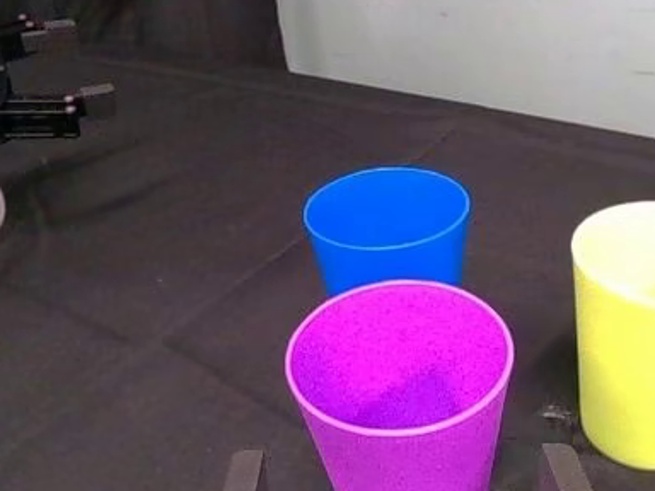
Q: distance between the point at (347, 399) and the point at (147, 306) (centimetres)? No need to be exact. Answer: I get 18 centimetres.
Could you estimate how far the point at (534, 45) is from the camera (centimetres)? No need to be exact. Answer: Roughly 77 centimetres.
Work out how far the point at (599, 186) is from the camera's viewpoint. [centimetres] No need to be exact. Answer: It's 41 centimetres away.
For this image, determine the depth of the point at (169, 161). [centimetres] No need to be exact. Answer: Somewhere near 52 centimetres.
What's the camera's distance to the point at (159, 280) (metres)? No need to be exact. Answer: Around 0.38 metres.
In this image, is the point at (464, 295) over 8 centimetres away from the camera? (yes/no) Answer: yes
